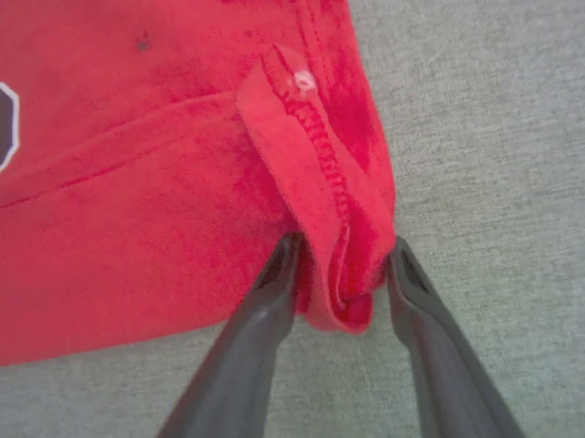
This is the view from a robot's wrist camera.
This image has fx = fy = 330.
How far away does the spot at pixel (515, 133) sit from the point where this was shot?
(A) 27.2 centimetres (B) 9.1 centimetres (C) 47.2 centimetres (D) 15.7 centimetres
B
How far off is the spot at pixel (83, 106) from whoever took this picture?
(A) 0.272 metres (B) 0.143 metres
B
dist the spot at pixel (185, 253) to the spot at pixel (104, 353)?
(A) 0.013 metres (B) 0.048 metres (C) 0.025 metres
B
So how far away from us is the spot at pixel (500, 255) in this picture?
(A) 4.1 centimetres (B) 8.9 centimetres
B
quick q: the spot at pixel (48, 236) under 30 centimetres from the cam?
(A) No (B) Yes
B
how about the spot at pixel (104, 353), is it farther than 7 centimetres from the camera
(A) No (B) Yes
B
